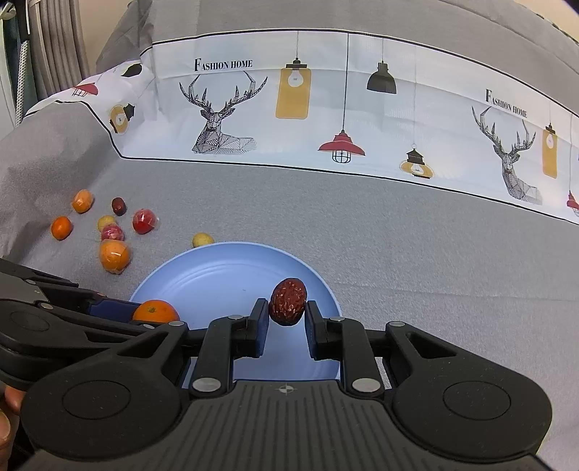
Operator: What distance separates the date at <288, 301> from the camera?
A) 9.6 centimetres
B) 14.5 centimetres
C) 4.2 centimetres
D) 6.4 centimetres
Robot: B) 14.5 centimetres
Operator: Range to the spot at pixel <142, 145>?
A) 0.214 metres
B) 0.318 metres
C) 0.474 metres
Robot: C) 0.474 metres
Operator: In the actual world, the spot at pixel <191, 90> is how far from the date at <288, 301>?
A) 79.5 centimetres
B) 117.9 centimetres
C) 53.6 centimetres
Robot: C) 53.6 centimetres
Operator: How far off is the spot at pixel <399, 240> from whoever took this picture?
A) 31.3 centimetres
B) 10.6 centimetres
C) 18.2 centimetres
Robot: A) 31.3 centimetres
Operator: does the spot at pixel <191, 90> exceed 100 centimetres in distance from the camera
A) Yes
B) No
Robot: B) No
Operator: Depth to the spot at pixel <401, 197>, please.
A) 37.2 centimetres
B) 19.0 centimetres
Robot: A) 37.2 centimetres
